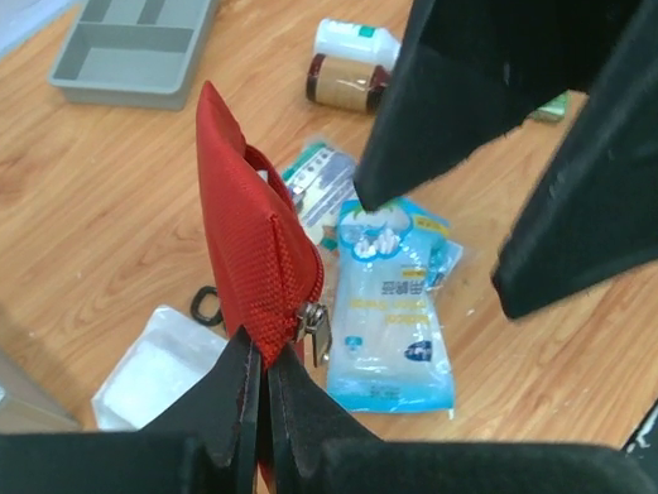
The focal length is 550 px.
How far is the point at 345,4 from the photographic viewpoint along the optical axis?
615 millimetres

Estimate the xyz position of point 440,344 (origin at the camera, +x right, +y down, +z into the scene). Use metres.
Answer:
(0.080, 0.072, 0.410)

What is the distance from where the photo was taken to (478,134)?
0.174 m

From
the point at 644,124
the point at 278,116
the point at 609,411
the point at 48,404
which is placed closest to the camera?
the point at 644,124

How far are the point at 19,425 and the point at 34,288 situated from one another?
16.6 cm

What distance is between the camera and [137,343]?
0.428 m

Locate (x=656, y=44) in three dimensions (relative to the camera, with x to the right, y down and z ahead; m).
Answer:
(0.053, -0.033, 0.098)

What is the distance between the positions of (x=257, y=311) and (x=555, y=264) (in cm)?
6.1

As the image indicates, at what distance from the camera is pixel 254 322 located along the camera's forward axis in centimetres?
12.0

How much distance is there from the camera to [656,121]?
0.332 feet

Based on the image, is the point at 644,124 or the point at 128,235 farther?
the point at 128,235

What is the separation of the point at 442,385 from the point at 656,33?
332 mm

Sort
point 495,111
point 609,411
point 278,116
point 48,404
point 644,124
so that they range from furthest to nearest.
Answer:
1. point 278,116
2. point 609,411
3. point 48,404
4. point 495,111
5. point 644,124

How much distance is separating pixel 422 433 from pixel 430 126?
0.973 feet

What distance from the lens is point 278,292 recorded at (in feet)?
0.380

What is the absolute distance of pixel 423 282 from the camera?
41.3cm

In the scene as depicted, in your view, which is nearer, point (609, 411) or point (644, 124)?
point (644, 124)

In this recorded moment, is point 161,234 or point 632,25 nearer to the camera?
point 632,25

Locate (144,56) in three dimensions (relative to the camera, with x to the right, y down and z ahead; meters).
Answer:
(-0.202, -0.208, 0.583)

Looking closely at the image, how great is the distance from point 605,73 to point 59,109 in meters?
0.572

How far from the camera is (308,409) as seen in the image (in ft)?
0.291

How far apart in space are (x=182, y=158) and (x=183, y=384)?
0.226 metres

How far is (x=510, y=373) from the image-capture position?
1.393ft
